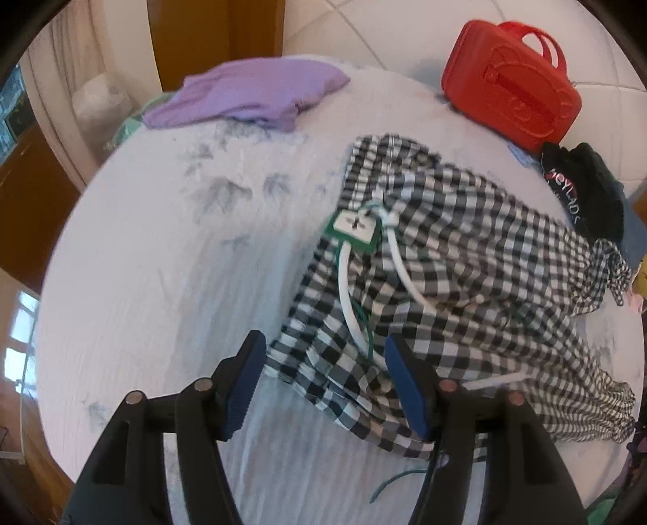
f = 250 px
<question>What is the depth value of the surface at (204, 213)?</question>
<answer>Roughly 211 mm.</answer>
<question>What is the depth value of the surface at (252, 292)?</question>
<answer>Roughly 185 mm.</answer>
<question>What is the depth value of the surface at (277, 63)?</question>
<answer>Roughly 334 mm.</answer>
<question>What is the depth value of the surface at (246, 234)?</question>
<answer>Roughly 206 mm.</answer>
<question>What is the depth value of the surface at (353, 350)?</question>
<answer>Roughly 155 mm.</answer>
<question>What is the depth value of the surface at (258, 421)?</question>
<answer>Roughly 146 mm.</answer>
